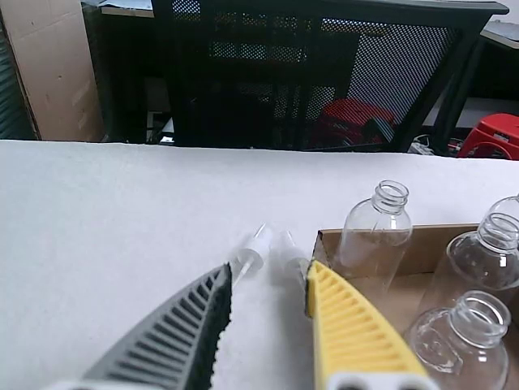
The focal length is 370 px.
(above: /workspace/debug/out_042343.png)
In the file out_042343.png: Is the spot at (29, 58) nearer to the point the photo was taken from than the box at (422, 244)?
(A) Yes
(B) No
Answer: (B) No
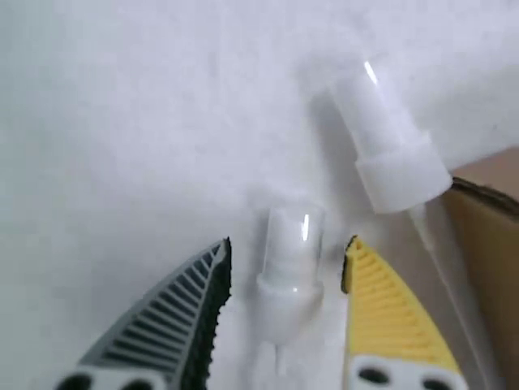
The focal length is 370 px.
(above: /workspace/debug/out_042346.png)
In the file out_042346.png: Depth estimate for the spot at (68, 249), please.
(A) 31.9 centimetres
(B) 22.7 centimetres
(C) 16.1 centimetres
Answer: (C) 16.1 centimetres
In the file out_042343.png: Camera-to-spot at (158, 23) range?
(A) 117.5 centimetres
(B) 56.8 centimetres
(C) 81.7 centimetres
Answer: (B) 56.8 centimetres
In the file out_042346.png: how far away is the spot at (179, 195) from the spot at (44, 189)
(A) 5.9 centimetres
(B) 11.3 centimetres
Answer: (A) 5.9 centimetres
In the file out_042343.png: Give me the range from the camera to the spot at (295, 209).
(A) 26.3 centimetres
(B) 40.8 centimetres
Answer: (B) 40.8 centimetres
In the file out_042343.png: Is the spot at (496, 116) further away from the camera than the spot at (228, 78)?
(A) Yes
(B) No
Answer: (A) Yes
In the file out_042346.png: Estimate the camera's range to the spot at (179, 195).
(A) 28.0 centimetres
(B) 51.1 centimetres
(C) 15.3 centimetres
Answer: (C) 15.3 centimetres
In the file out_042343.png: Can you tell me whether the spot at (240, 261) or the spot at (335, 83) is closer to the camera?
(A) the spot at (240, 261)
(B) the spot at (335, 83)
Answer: (A) the spot at (240, 261)
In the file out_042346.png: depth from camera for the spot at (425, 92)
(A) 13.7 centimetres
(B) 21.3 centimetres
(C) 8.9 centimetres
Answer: (A) 13.7 centimetres
